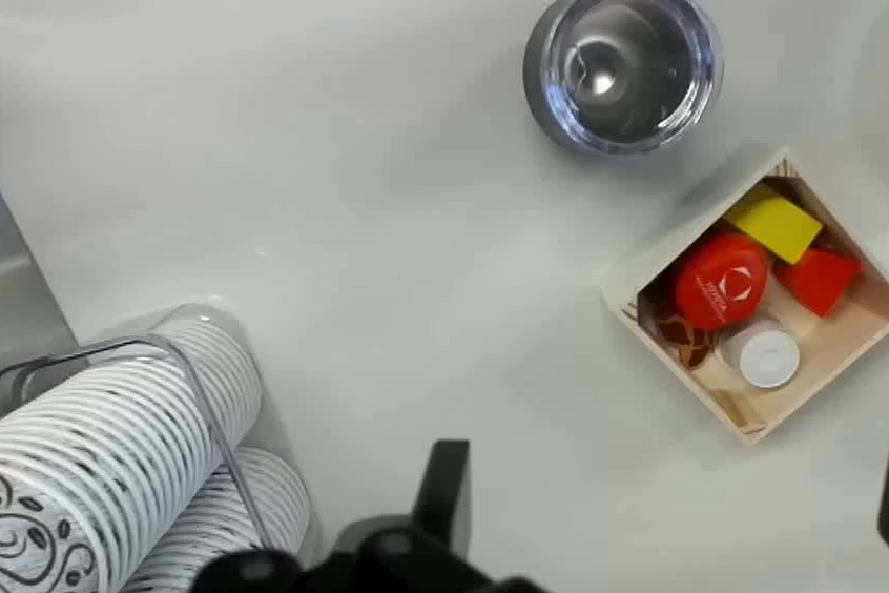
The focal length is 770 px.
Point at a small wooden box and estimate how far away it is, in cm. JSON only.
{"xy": [834, 338], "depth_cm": 50.0}
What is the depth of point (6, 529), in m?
0.266
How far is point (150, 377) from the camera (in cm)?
38.7
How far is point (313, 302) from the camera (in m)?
0.500
